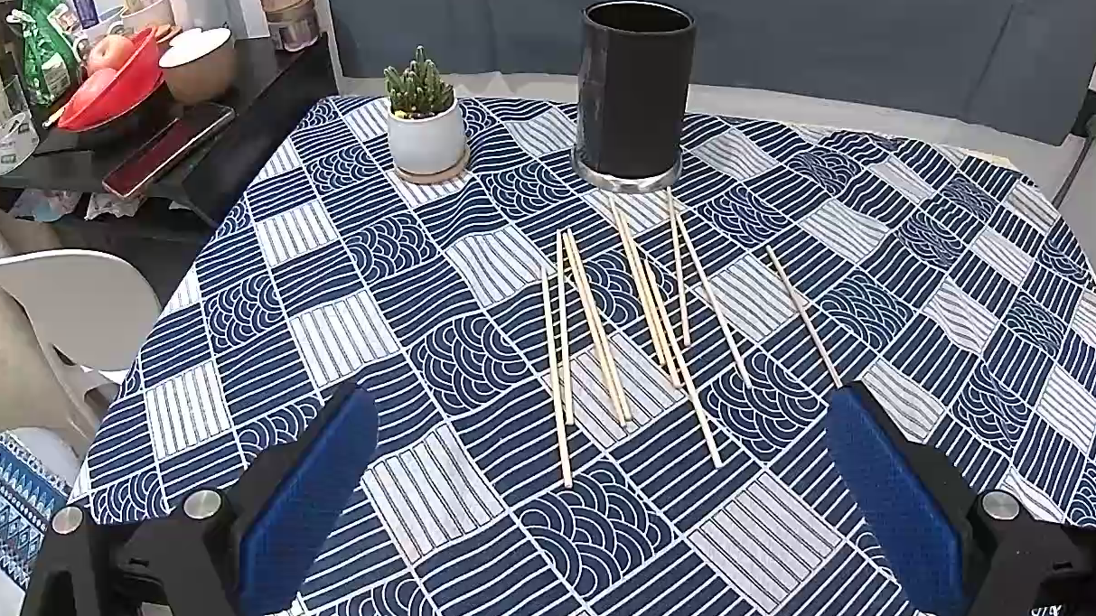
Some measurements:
The tall black cylindrical holder has a width of 9.9 cm.
In this image, the depth of the round wooden coaster is roughly 53.8 cm.
At full length, the tall black cylindrical holder measures close to 19.2 cm.
Measured from the camera, the small potted cactus is 50.2 cm away.
